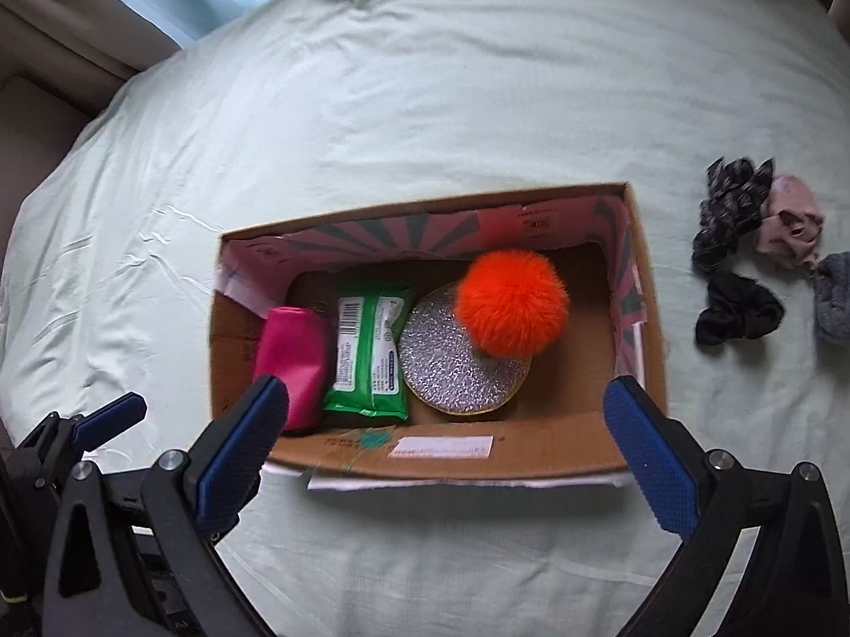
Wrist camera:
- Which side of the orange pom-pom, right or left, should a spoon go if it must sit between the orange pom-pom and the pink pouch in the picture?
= left
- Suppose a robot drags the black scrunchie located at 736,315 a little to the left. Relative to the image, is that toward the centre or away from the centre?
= toward the centre
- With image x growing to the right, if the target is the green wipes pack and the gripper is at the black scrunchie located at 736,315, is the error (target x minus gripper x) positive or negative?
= negative
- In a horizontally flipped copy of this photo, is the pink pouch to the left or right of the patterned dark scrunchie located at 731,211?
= right
